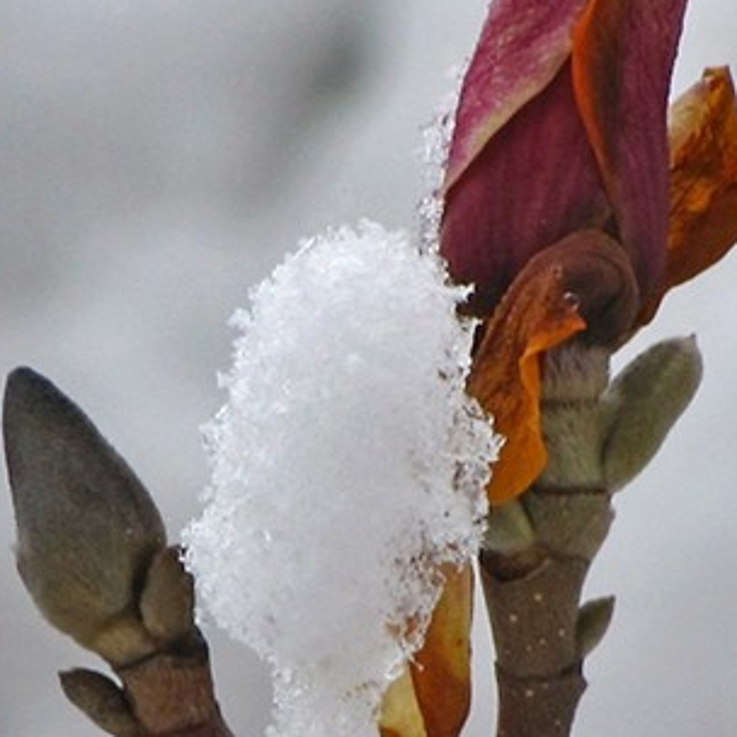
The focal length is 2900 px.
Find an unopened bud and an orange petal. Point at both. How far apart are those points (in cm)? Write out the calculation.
Unopened bud: at (78, 520), depth: about 18.7 cm
Orange petal: at (638, 47), depth: about 18.1 cm
Offset in the image plane: about 4.6 cm
Depth offset = 18.7 - 18.1 = 0.6 cm
Distance = sqrt(offset in the image plane^2 + depth offset^2) = sqrt(4.6^2 + 0.6^2) = 4.6 cm
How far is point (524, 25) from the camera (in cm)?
18.5
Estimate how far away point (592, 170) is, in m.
0.181
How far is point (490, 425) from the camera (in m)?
0.182
